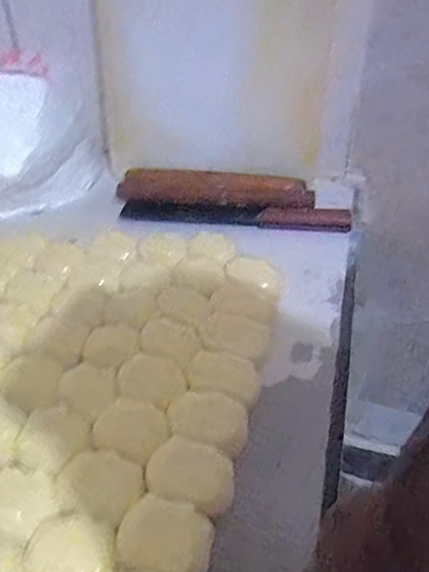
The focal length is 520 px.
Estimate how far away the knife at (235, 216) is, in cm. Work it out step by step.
Edge pixels: (121, 211), (352, 221)
Physical size parallel to the image plane ~ 30.1 cm
Size in pixels = sqrt((352 - 121)**2 + (221 - 211)**2) = 231 px
Depth = focal length * physical size / size in pixels = 520 * 30.1 / 231 = 67.8 cm
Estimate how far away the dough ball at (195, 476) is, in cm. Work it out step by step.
Edge pixels: (149, 459), (233, 493)
Physical size parallel to the image plane ~ 7.0 cm
Size in pixels = sqrt((233 - 149)**2 + (493 - 459)**2) = 91 px
Depth = focal length * physical size / size in pixels = 520 * 7.0 / 91 = 40.0 cm
